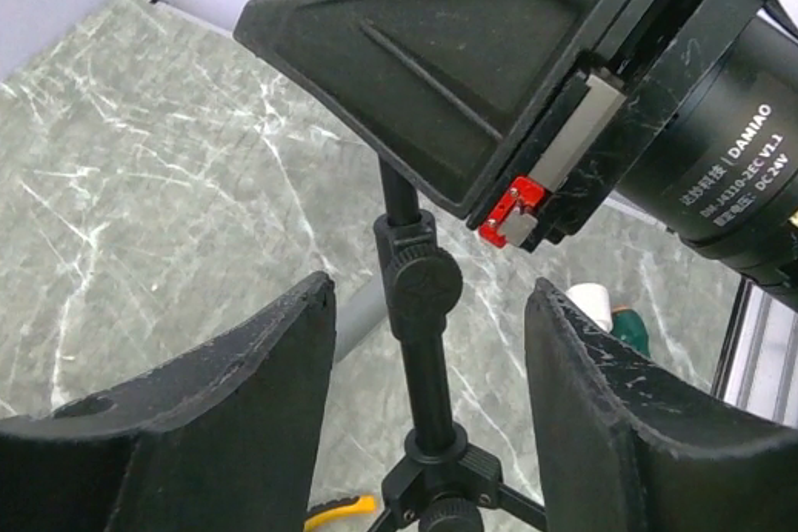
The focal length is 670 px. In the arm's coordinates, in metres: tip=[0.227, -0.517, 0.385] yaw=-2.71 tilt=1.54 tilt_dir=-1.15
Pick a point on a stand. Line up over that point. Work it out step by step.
Stand: pixel (443, 483)
Going straight down, the gripper lands at: (408, 439)
Gap right in the image: about 0.014 m
Gap up in the image: about -0.013 m
Image right, in the arm's axes = (cos(yaw), sin(yaw)) = (cos(-2.71), sin(-2.71)) = (-0.908, -0.418)
Image up, in the arm's axes = (-sin(yaw), cos(yaw)) = (0.418, -0.908)
Move = gap right * image right + gap up * image up = 0.014 * (-0.908, -0.418) + (-0.013) * (0.418, -0.908) = (-0.018, 0.006) m
New position = tip + move = (0.227, -0.517) + (-0.018, 0.006) = (0.209, -0.511) m
Distance to move = sqrt((-0.018)^2 + 0.006^2) = 0.019 m
Lined up already (within 0.02 m)? 0.019 < 0.02, so yes
